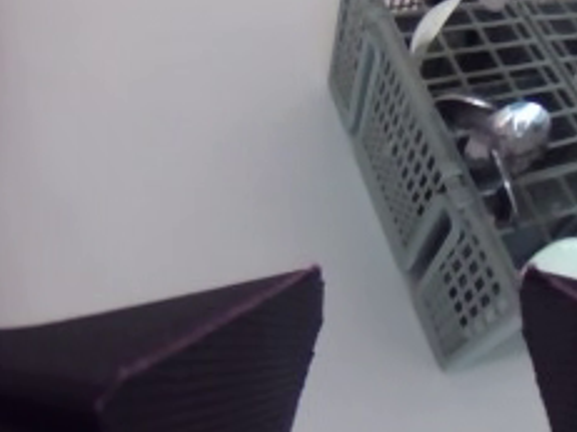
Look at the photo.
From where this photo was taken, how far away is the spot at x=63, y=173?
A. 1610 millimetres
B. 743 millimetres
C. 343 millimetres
C
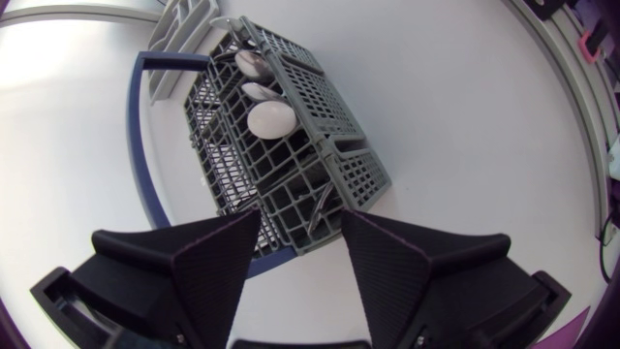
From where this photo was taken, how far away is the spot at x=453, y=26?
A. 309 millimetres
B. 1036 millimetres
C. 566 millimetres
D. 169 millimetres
D
